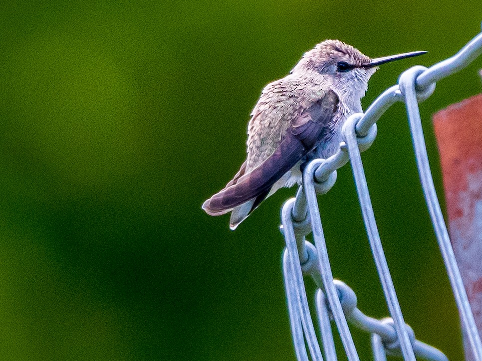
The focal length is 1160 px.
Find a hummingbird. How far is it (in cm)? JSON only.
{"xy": [297, 124], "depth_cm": 31.7}
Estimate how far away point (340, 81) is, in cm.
35.9
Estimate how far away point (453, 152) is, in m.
0.232
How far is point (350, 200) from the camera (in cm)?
37.0
